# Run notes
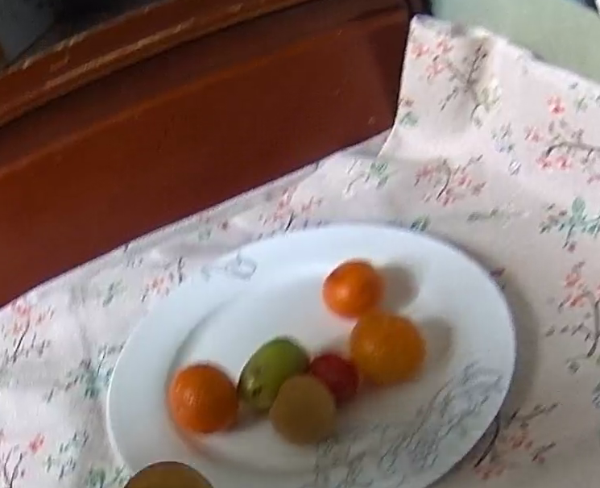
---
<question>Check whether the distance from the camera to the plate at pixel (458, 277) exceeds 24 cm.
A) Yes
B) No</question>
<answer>A</answer>
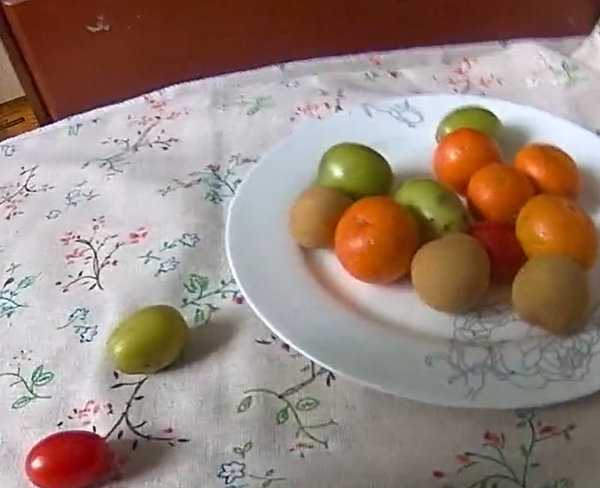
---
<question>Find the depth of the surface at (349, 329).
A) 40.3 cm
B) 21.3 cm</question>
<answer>B</answer>
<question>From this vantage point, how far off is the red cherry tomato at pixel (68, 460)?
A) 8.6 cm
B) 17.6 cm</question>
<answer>B</answer>
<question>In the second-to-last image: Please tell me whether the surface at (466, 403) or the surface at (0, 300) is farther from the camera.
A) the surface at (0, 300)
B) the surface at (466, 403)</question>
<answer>A</answer>
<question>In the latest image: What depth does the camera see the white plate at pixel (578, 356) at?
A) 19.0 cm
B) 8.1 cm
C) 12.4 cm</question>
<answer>A</answer>
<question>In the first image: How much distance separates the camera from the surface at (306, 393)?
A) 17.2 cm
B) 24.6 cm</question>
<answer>B</answer>
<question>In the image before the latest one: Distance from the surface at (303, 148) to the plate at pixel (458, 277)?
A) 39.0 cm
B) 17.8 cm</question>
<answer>B</answer>
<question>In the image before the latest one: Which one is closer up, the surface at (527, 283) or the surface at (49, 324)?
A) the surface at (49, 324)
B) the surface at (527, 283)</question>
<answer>B</answer>
